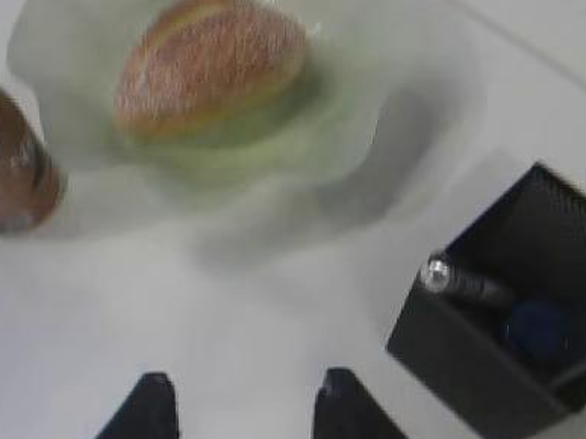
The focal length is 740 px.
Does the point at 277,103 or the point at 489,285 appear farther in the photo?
the point at 277,103

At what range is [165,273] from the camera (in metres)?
0.393

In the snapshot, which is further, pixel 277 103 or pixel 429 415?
pixel 277 103

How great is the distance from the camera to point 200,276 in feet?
1.285

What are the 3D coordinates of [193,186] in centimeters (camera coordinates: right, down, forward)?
(-5.6, -1.8, 41.1)

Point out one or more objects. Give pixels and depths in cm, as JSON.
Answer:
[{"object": "silver-tipped pen", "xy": [465, 282], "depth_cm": 28.1}, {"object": "holder", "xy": [541, 302], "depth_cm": 35.8}]

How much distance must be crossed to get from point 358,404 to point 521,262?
0.871 feet

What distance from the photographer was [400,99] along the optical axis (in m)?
0.440

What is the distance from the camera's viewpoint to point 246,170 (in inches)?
16.43

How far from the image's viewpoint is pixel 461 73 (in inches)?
17.60

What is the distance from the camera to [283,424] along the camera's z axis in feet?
1.174

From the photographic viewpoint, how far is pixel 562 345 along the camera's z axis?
343 millimetres

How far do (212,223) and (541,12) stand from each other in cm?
23.9

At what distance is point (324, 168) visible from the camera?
0.382 m

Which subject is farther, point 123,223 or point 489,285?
point 123,223

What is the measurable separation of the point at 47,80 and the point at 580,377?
0.966 feet

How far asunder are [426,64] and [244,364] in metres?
0.210

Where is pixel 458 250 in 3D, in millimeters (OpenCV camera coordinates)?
(63, 12, 291)
